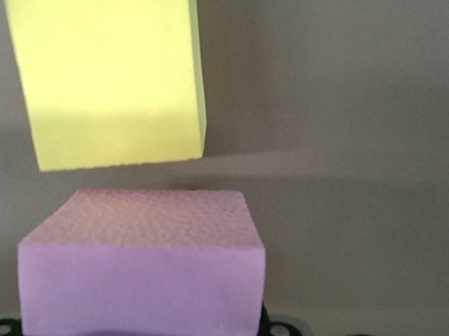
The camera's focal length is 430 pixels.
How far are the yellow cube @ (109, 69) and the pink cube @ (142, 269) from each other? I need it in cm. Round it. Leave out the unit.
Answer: 7
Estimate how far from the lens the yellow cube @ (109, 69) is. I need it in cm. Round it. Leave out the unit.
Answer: 14
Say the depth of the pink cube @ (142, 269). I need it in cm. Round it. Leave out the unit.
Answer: 10
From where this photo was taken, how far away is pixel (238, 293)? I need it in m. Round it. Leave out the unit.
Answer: 0.10
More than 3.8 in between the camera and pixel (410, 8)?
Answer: yes
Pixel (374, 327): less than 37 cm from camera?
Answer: yes
